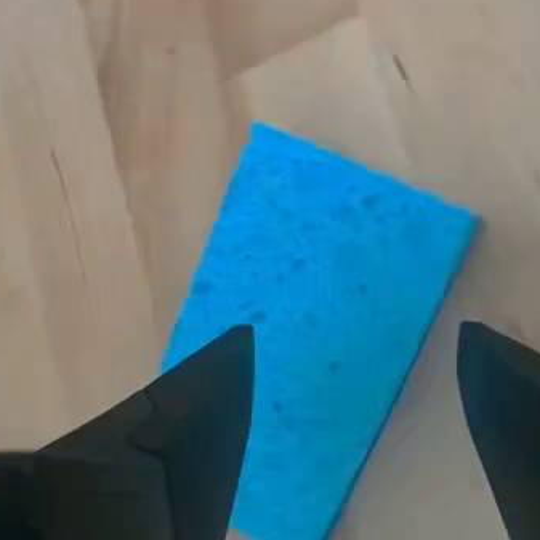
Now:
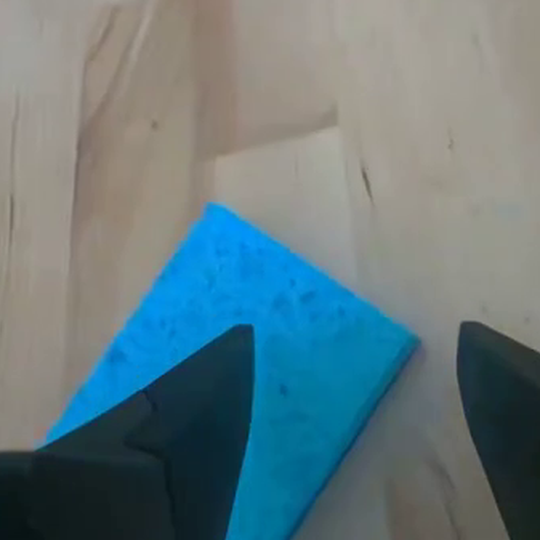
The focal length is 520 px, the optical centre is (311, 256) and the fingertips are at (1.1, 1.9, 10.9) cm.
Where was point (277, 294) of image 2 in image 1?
[338, 203]
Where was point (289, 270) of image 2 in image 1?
[345, 176]
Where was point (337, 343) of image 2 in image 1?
[404, 240]
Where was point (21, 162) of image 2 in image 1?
[50, 114]
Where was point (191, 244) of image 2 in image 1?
[244, 171]
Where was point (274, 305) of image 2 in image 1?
[338, 214]
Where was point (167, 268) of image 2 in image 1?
[227, 197]
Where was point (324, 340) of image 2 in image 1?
[391, 239]
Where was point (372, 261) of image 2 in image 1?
[422, 148]
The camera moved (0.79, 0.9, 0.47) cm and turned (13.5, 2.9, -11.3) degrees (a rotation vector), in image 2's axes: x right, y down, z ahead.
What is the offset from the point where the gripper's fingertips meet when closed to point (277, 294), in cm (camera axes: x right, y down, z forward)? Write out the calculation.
In image 1: (338, 203)
Lens distortion: small
With the camera's turn undone = (338, 203) rotated by (-13.5, -2.9, 11.3) degrees = (310, 329)
Disparity in y = 329 - 294 = 35 px
Pixels from centre = 329 - 256 = 73 px
Depth = (focal length * move down - pixels from centre * move ahead) / disparity = (520 * 0.9 - 73 * 0.47) / 35 = (468 - 34.31) / 35 = 433.69 / 35 = 12.4 cm
Right of the camera = (x - centre x) * depth / focal length = (277 - 311) * 12.4 / 520 = -0.8 cm
Down from the camera = (y - centre y) * depth / focal length = (294 - 256) * 12.4 / 520 = 0.9 cm
Offset = (right, down, depth) - fingertips = (-0.8, 0.9, 12.4) - (1.1, 1.9, 10.9) = (-1.9, -1.0, 1.5) cm
Between the fingers? no
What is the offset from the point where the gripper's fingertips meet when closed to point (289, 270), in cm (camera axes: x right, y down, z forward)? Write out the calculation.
In image 1: (345, 176)
Lens distortion: small
With the camera's turn undone = (345, 176) rotated by (-13.5, -2.9, 11.3) degrees = (321, 304)
Disparity in y = 304 - 270 = 34 px
Pixels from centre = 304 - 256 = 48 px
Depth = (focal length * move down - pixels from centre * move ahead) / disparity = (520 * 0.9 - 48 * 0.47) / 34 = (468 - 22.56) / 34 = 445.44 / 34 = 13.1 cm
Right of the camera = (x - centre x) * depth / focal length = (289 - 311) * 13.1 / 520 = -0.6 cm
Down from the camera = (y - centre y) * depth / focal length = (270 - 256) * 13.1 / 520 = 0.4 cm
Offset = (right, down, depth) - fingertips = (-0.6, 0.4, 13.1) - (1.1, 1.9, 10.9) = (-1.7, -1.5, 2.2) cm
Between the fingers? no
